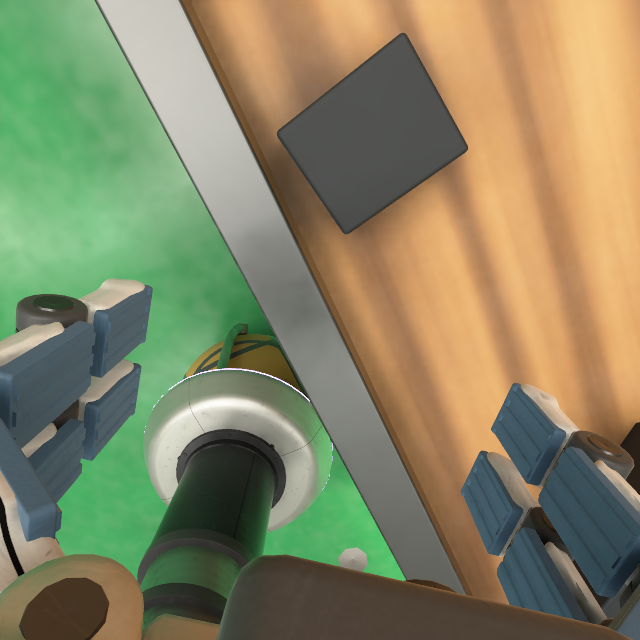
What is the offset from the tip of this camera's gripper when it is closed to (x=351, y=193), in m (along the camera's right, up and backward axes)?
(0.013, 0.078, -0.030)

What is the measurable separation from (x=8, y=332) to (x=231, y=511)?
896 millimetres

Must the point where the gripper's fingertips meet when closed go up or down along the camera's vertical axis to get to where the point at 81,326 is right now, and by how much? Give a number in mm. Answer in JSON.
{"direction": "up", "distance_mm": 25}

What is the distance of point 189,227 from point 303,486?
2.097 feet

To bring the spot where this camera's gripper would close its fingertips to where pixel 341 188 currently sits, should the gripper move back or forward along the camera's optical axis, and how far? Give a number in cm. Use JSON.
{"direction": "forward", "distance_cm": 2.9}

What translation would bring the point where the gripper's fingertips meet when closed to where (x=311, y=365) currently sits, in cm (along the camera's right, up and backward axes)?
(-0.4, 0.4, -6.3)

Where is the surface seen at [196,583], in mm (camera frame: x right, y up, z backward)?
(-146, -310, -510)

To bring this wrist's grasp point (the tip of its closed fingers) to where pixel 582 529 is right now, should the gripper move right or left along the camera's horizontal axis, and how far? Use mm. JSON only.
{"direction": "right", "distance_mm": 61}

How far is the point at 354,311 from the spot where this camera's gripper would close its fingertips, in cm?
8.7

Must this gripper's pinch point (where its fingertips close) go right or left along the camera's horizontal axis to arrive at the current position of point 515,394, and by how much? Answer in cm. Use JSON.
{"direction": "right", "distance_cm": 6.3}

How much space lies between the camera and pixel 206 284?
42.36 inches

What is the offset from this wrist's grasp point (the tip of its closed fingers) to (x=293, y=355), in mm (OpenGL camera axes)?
(-13, 9, -61)

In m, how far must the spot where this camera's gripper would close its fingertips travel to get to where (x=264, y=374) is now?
0.64

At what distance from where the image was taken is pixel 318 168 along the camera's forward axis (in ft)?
0.57

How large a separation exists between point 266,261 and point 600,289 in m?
0.17

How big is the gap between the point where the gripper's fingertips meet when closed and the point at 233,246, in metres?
0.08

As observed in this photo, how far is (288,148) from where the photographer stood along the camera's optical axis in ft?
0.56

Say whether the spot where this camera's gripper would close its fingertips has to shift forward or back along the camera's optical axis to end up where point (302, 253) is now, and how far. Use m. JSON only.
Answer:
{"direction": "forward", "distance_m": 0.045}

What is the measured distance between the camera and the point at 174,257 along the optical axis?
105.4 cm

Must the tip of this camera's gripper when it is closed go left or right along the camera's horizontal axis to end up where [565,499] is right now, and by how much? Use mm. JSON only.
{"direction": "right", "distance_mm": 61}
